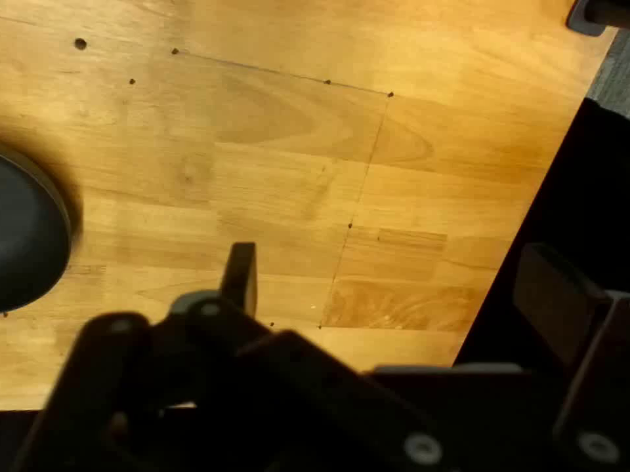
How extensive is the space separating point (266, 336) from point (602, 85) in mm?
1596

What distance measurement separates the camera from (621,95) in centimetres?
141.7

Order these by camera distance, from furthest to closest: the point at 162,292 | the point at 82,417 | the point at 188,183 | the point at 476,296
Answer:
the point at 476,296
the point at 162,292
the point at 188,183
the point at 82,417

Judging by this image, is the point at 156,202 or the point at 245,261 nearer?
the point at 245,261

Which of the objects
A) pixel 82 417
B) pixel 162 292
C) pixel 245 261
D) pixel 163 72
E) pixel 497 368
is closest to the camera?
pixel 82 417

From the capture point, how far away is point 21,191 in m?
0.42

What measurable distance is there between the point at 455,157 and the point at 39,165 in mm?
406

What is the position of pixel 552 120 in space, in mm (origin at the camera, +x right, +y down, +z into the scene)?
(254, -124, 521)

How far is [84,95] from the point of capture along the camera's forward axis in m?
0.41

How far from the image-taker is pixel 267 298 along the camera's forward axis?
550mm

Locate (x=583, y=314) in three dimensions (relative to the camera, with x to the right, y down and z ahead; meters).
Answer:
(0.070, 0.021, 0.128)

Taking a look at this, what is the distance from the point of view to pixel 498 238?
1.907 ft

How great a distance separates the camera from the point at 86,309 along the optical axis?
1.662ft

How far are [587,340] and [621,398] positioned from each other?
3.2 cm

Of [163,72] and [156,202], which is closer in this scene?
[163,72]

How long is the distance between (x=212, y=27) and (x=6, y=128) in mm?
196

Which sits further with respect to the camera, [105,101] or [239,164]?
[239,164]

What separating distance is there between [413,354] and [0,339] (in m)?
0.49

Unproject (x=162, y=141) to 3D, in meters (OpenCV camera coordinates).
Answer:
(-0.141, -0.087, 0.441)

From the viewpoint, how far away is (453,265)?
0.58 meters

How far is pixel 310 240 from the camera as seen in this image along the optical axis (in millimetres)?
525

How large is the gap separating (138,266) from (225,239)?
0.307 feet

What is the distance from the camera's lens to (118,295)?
50.7 cm
